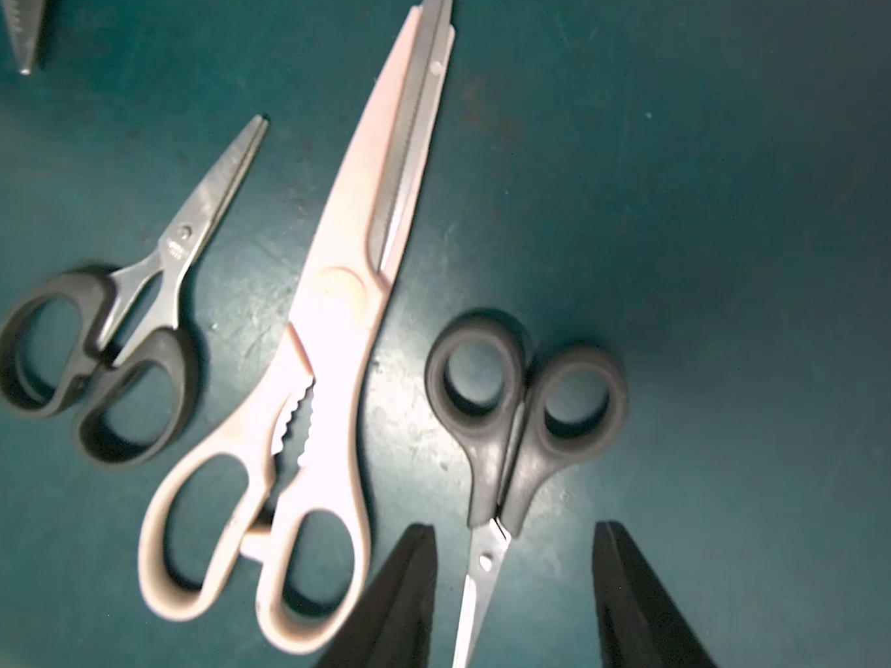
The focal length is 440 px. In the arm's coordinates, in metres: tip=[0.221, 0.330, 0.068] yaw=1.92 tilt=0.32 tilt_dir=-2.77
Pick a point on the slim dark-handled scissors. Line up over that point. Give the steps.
Slim dark-handled scissors: at (100, 369)
Where the gripper would land: (508, 448)
Error right in the picture ≈ -0.131 m
Error up in the picture ≈ 0.025 m
Picture right, in the arm's axes = (cos(yaw), sin(yaw)) = (cos(1.92), sin(1.92)) = (-0.342, 0.940)
Picture up, in the arm's axes = (-sin(yaw), cos(yaw)) = (-0.940, -0.342)
Move = error right × picture right + error up × picture up = -0.131 × (-0.342, 0.940) + 0.025 × (-0.940, -0.342) = (0.021, -0.132) m
New position = tip + move = (0.221, 0.330) + (0.021, -0.132) = (0.242, 0.198) m
Length of the move = √(0.021² + (-0.132)²) = 0.134 m
Lined up before the move (within 0.02 m)? 0.134 ≥ 0.02, so no
